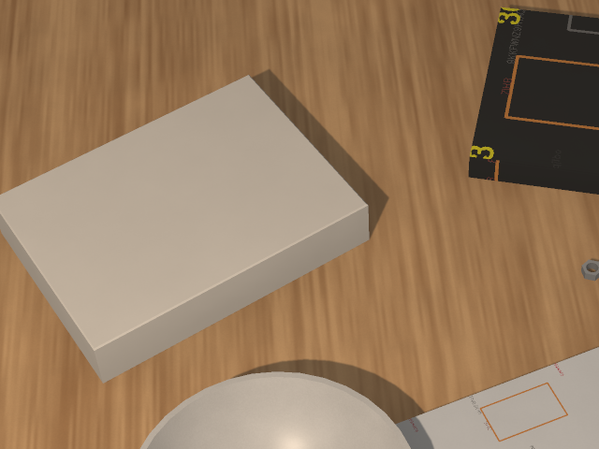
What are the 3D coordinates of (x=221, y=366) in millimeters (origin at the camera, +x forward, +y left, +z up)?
(761, 40, -73)

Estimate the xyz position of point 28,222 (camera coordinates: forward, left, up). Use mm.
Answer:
(790, 146, 1)

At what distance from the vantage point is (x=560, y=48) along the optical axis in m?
0.875

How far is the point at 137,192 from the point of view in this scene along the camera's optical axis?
2.625ft

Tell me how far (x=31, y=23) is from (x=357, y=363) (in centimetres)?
33.7

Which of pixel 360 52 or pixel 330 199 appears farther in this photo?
pixel 360 52

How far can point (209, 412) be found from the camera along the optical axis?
71.1 cm

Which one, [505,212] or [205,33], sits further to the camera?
[205,33]

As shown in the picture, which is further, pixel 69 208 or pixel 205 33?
pixel 205 33

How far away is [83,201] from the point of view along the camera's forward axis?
0.798 meters

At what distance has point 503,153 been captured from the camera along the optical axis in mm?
823

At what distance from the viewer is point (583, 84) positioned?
2.805 feet

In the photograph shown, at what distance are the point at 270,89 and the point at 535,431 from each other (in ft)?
0.940

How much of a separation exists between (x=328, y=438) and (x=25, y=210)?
21.4cm

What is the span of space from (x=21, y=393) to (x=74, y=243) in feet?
0.274

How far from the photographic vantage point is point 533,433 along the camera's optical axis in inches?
28.01

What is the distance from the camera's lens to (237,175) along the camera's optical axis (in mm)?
804
